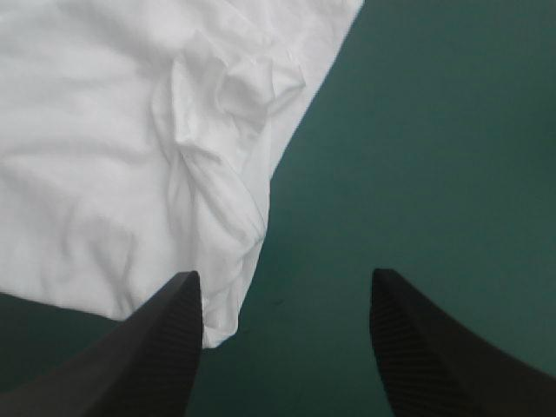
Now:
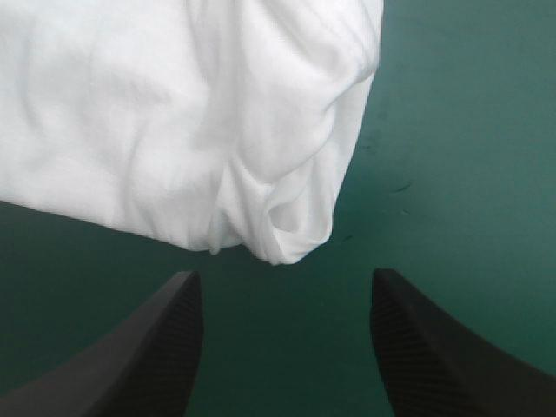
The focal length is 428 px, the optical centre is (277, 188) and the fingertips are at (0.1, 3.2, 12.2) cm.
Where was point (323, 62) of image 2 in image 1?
[238, 237]
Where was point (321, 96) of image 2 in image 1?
[236, 255]
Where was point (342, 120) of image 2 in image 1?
[247, 264]
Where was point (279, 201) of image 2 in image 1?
[211, 308]
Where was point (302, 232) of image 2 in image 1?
[220, 328]
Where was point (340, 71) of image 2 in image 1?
[246, 242]
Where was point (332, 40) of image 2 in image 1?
[242, 228]
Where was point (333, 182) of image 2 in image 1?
[239, 298]
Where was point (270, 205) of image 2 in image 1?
[206, 311]
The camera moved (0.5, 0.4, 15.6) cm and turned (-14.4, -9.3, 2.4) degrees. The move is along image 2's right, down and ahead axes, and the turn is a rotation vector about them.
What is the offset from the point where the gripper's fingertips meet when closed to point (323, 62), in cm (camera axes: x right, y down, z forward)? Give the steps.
In image 1: (238, 237)
Lens distortion: small
With the camera's turn undone = (238, 237) rotated by (14.4, 9.3, -2.4) degrees = (308, 129)
Shift in y = 129 - 62 = 67 px
Pixels from centre = 129 - 188 = -59 px
Depth = (focal length × move down - pixels from centre × move ahead) / shift = (428 × 0.4 - (-59) × 15.6) / 67 = (171.2 - (-920.4)) / 67 = 1091.6 / 67 = 16.3 cm
Right of the camera = (x - centre x) × depth / focal length = (323 - 277) × 16.3 / 428 = 1.8 cm
Down from the camera = (y - centre y) × depth / focal length = (62 - 188) × 16.3 / 428 = -4.8 cm
Offset = (right, down, depth) - fingertips = (1.8, -4.8, 16.3) - (0.1, 3.2, 12.2) = (1.7, -8.0, 4.1) cm
Between the fingers? no
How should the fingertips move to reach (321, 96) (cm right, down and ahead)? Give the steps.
In image 1: (236, 255)
Lens distortion: small
With the camera's turn undone = (236, 255) rotated by (14.4, 9.3, -2.4) degrees = (307, 147)
Shift in y = 147 - 96 = 51 px
Pixels from centre = 147 - 188 = -41 px
Depth = (focal length × move down - pixels from centre × move ahead) / shift = (428 × 0.4 - (-41) × 15.6) / 51 = (171.2 - (-639.6)) / 51 = 810.8 / 51 = 15.9 cm
Right of the camera = (x - centre x) × depth / focal length = (321 - 277) × 15.9 / 428 = 1.6 cm
Down from the camera = (y - centre y) × depth / focal length = (96 - 188) × 15.9 / 428 = -3.4 cm
Offset = (right, down, depth) - fingertips = (1.6, -3.4, 15.9) - (0.1, 3.2, 12.2) = (1.5, -6.6, 3.7) cm
Between the fingers? no
